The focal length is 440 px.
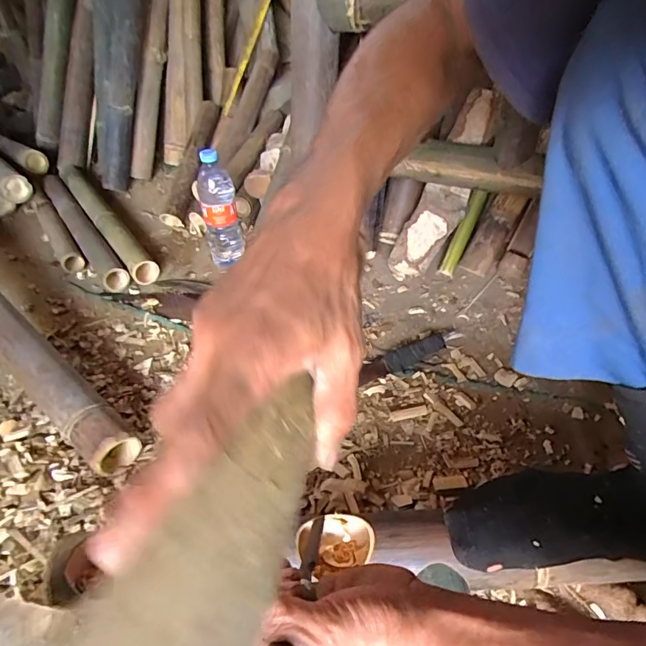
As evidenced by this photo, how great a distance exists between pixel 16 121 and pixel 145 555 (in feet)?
6.04

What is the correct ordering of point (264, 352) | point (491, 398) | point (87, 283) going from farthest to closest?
point (87, 283) > point (491, 398) > point (264, 352)

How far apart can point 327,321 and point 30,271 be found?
0.99m

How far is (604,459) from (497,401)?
0.14 metres

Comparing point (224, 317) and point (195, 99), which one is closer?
point (224, 317)

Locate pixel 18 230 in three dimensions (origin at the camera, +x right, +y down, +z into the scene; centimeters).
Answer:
(-77.4, -23.5, 111.8)

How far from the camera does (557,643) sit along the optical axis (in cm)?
25.2

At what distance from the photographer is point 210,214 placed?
2.716ft

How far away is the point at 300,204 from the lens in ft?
0.81

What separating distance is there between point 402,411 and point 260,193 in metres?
0.60

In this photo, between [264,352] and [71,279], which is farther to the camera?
[71,279]

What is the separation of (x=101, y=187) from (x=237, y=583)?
1.23 meters

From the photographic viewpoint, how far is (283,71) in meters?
1.32

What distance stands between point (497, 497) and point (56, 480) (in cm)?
55.1

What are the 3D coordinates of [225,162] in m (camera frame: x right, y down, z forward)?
(-0.228, -0.376, 1.028)

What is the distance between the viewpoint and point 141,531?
16.3cm

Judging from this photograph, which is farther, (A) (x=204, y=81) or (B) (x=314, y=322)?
(A) (x=204, y=81)

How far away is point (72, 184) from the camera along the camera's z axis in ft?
3.80

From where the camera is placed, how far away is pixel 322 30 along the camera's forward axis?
665 mm

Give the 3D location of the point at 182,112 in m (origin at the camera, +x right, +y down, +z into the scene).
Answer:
(-0.388, -0.578, 1.209)

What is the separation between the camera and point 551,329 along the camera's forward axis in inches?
12.58

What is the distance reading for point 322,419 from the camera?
0.743 ft

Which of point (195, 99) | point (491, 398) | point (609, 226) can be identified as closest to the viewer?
point (609, 226)
